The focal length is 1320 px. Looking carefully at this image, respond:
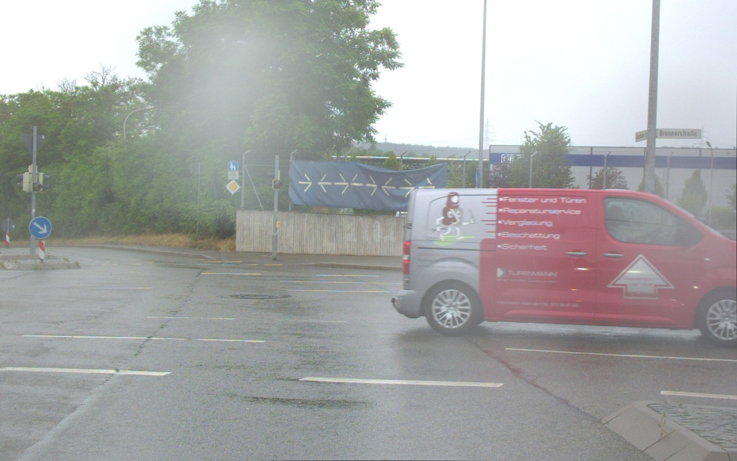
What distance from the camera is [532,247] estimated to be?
15909mm

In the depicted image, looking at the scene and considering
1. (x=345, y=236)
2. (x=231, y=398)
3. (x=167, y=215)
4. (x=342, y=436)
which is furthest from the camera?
(x=167, y=215)

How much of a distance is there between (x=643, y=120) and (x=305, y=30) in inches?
1114

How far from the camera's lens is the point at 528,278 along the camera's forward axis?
627 inches

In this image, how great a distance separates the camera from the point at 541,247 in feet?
52.1

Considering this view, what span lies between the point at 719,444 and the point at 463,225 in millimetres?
8325

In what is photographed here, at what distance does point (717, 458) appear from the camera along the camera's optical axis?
7591mm

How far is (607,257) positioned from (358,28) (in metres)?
37.8

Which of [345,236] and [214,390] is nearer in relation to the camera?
[214,390]

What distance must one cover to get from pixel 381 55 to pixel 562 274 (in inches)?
1375

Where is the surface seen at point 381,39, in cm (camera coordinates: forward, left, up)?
(5030, -60, 708)

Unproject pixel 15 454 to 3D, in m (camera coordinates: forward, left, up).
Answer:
(8.35, 2.22, -1.44)

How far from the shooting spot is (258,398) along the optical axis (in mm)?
10641

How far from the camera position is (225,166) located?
2160 inches

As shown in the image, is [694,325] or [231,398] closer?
[231,398]

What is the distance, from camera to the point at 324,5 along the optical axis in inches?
1949

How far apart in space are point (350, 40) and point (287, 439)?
42.9 meters

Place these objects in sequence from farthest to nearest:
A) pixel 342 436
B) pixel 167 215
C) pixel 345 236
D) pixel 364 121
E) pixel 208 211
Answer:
1. pixel 167 215
2. pixel 208 211
3. pixel 364 121
4. pixel 345 236
5. pixel 342 436

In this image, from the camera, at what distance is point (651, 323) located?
15633 mm

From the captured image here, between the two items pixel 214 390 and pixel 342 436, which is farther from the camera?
pixel 214 390

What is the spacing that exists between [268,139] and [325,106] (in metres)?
3.19

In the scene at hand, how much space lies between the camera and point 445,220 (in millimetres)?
16208

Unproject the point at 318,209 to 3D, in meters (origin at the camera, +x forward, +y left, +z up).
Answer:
(49.52, 1.81, 0.59)
